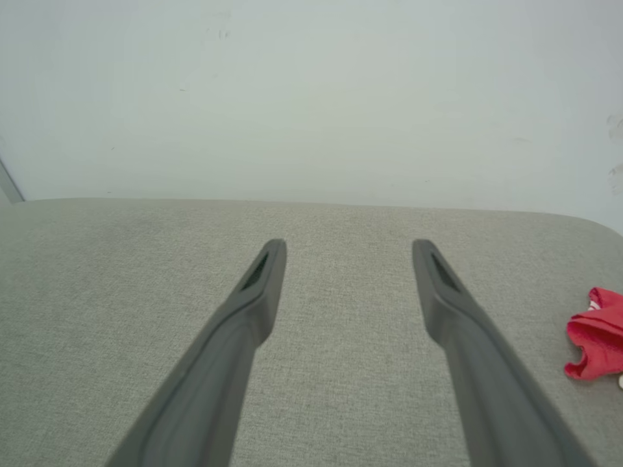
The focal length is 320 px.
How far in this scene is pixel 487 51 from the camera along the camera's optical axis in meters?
0.491

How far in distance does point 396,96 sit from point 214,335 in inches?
22.98

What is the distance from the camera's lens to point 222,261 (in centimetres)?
39.2

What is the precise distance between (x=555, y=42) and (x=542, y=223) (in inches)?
11.94

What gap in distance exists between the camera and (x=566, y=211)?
1.961 ft

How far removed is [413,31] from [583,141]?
37.3 cm

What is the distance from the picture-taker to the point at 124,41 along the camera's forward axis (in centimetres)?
61.8

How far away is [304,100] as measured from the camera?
597 millimetres

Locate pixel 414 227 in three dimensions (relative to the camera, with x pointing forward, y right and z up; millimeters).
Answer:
(433, 145, 8)

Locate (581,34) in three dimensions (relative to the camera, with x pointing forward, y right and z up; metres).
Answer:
(0.446, 0.432, 0.321)

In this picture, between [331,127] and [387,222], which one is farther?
[331,127]

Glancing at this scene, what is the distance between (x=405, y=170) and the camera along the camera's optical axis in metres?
0.626

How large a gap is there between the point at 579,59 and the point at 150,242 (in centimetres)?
71.9

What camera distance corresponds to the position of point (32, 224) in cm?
53.2

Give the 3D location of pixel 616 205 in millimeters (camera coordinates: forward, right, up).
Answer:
(571, 621, 56)

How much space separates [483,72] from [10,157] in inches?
43.14

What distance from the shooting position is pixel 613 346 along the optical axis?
223mm

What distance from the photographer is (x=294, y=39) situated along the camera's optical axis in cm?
55.0

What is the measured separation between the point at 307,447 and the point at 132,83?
0.721 metres

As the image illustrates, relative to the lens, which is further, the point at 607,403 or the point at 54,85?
the point at 54,85

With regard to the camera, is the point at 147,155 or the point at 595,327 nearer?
the point at 595,327

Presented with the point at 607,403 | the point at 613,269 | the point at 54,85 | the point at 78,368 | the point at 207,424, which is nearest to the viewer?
the point at 207,424

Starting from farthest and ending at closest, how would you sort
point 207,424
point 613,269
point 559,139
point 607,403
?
1. point 559,139
2. point 613,269
3. point 607,403
4. point 207,424
